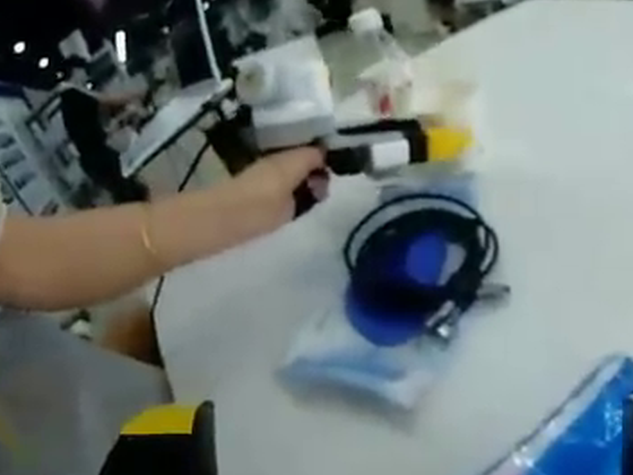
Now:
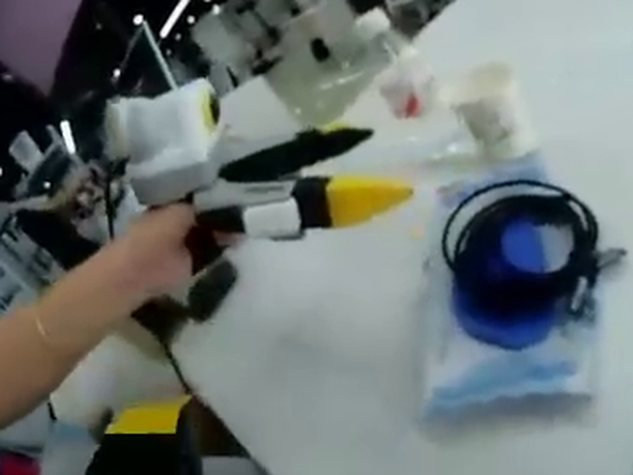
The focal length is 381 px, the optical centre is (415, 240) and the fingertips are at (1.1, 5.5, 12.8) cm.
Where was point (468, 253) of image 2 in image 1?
[374, 249]
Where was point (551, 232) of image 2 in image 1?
[452, 250]
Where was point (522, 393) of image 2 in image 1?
[358, 385]
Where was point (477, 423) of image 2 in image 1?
[323, 397]
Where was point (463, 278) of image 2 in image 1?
[361, 268]
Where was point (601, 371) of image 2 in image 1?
[437, 393]
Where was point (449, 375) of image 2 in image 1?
[316, 346]
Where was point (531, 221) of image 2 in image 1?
[441, 235]
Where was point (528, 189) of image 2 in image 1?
[450, 205]
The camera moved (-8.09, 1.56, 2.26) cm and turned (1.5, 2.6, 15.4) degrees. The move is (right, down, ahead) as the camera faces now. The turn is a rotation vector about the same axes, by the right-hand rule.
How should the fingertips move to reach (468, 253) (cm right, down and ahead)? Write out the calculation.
Match in image 1: (374, 249)
Lens distortion: small
Corrected for the turn = (374, 249) rotated by (-1.5, -2.6, -15.4) degrees = (362, 272)
Shift in x = 362 - 468 = -106 px
Pixels from centre = 362 - 415 = -53 px
Depth = (focal length × move right - pixels from centre × move ahead) / shift = (381 × (-8.09) - (-53) × 2.26) / (-106) = (-3082.29 - (-119.78)) / (-106) = -2962.51 / (-106) = 27.9 cm
Right of the camera = (x - centre x) × depth / focal length = (468 - 415) × 27.9 / 381 = 3.9 cm
Down from the camera = (y - centre y) × depth / focal length = (253 - 240) × 27.9 / 381 = 1.0 cm
Offset = (right, down, depth) - fingertips = (3.9, 1.0, 27.9) - (1.1, 5.5, 12.8) = (2.8, -4.5, 15.1) cm
Between the fingers? no
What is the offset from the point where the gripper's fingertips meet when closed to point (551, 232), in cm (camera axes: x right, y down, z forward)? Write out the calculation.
Match in image 1: (452, 250)
Lens distortion: small
Corrected for the turn = (452, 250) rotated by (-1.5, -2.6, -15.4) degrees = (437, 252)
Shift in x = 437 - 551 = -114 px
Pixels from centre = 437 - 415 = 22 px
Depth = (focal length × move right - pixels from centre × move ahead) / shift = (381 × (-8.09) - 22 × 2.26) / (-114) = (-3082.29 - 49.72) / (-114) = -3132.01 / (-114) = 27.5 cm
Right of the camera ≈ 10.3 cm
Down from the camera ≈ -0.6 cm
Offset = (right, down, depth) - fingertips = (10.3, -0.6, 27.5) - (1.1, 5.5, 12.8) = (9.2, -6.1, 14.7) cm
Between the fingers? no
